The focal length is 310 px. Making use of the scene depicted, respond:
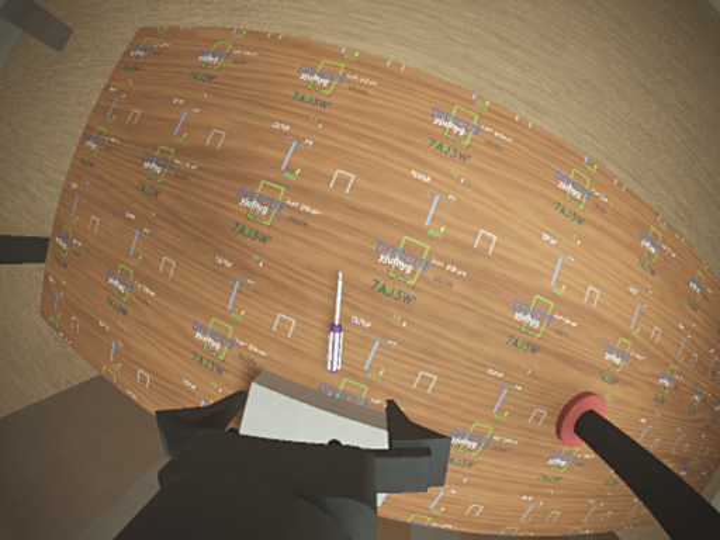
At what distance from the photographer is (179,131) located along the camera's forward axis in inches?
14.27

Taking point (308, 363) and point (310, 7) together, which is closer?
point (308, 363)

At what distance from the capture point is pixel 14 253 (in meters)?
0.776

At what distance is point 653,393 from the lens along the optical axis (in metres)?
0.347

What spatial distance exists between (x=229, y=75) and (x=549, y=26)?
1.568 meters

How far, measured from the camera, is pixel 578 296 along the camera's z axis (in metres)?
0.349

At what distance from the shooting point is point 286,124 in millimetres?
357

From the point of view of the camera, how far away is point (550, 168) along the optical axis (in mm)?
345

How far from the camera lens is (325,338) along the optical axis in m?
0.364

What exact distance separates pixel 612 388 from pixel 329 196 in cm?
51.4

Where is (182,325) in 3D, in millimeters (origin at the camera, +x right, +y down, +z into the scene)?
(-243, 76, 371)

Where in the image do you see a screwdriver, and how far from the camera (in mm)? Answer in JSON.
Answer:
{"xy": [335, 332], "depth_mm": 348}

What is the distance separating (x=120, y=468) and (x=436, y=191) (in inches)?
30.83

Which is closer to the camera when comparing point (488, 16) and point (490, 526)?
point (490, 526)

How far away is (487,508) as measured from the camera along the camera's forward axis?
365 millimetres

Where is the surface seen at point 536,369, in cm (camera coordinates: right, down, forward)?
(23.6, 13.3, 35.5)

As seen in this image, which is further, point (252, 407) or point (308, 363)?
point (308, 363)

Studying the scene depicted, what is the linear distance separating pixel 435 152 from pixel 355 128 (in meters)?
0.102

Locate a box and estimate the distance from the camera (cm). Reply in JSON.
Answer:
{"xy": [310, 415], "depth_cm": 32.1}
